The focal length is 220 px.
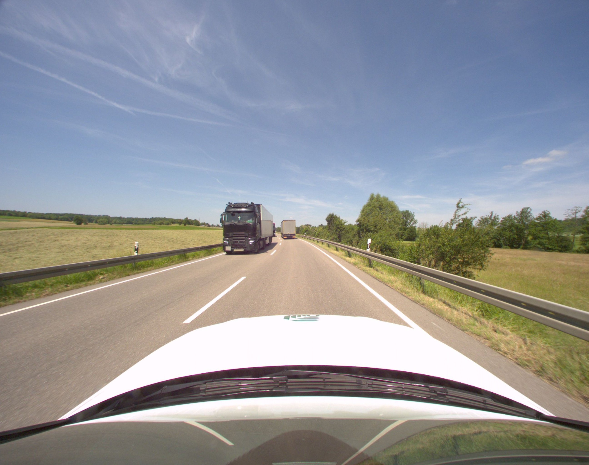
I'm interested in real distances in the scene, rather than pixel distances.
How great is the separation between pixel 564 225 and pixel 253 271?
118837 millimetres

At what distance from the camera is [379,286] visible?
601cm

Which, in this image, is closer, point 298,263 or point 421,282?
point 421,282

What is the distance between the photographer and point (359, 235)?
93.6 feet

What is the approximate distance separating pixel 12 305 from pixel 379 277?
9278mm

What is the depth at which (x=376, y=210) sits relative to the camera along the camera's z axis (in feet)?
214

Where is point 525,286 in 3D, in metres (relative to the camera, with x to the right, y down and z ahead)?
(15.87, 3.80, 15.45)

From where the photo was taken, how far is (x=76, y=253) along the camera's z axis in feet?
84.9

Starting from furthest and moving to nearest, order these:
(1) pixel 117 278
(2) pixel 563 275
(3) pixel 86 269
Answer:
1. (2) pixel 563 275
2. (1) pixel 117 278
3. (3) pixel 86 269

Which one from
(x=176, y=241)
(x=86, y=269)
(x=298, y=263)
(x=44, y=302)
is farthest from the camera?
(x=176, y=241)

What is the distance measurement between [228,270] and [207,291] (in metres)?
3.37

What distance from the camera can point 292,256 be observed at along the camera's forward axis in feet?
45.8

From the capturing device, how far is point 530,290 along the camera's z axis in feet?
47.0

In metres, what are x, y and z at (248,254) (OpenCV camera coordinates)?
(-3.63, 1.70, 16.03)

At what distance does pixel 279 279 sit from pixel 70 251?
36.3 metres

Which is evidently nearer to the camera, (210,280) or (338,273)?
(210,280)

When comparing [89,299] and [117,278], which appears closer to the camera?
[89,299]

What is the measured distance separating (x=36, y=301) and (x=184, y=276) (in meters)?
3.44

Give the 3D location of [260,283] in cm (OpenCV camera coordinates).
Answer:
(-114, 157, 671)

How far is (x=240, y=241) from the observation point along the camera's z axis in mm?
16930

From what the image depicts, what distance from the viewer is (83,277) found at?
8.49 m

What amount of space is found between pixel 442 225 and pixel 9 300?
51.0 ft

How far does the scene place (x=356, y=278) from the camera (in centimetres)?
727
